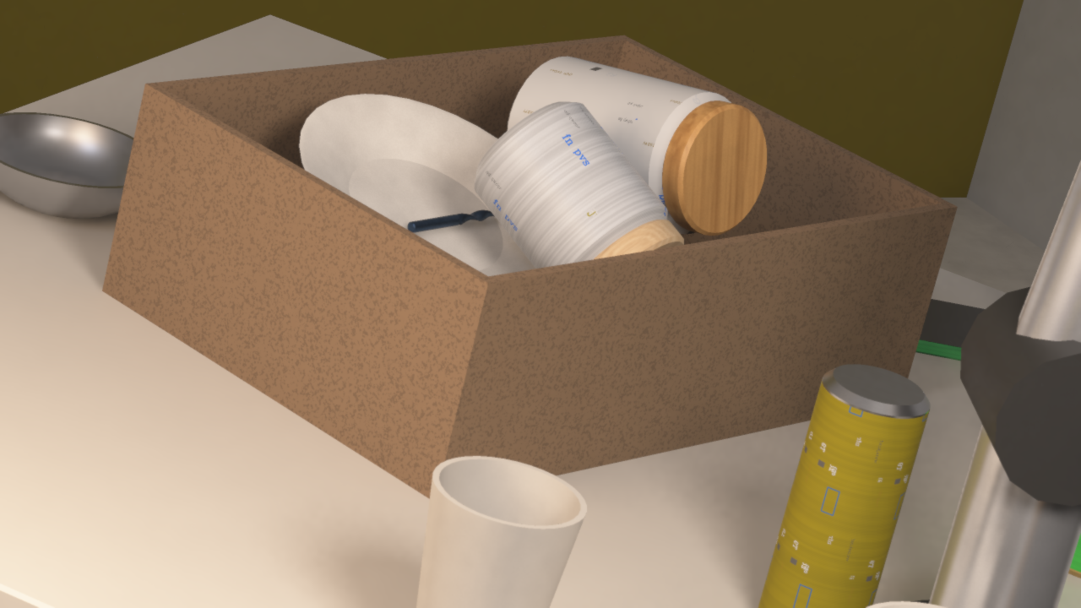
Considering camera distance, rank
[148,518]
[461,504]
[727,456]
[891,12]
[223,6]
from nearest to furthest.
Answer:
[461,504] → [148,518] → [727,456] → [223,6] → [891,12]

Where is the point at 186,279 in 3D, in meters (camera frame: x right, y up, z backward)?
(-0.186, 0.013, -2.102)

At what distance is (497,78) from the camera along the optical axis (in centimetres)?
230.3

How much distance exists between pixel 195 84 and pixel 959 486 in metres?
0.466

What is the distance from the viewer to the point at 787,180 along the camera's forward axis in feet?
7.551

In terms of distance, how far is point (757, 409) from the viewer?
217.0cm

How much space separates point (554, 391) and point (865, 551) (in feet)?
0.660

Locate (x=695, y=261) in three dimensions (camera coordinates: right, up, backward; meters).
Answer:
(0.080, 0.022, -2.070)

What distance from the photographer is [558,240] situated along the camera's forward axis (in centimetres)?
205.4

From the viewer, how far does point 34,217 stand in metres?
2.223

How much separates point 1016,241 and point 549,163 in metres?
3.497

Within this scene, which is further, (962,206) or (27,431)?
(962,206)

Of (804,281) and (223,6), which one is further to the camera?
(223,6)

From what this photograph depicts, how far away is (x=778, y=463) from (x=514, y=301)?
237 millimetres

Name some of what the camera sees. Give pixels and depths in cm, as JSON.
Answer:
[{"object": "jar", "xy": [665, 138], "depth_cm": 212.4}]

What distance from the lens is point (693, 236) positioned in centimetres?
235.5

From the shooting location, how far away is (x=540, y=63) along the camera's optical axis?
7.629ft

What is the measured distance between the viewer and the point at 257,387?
207.4cm
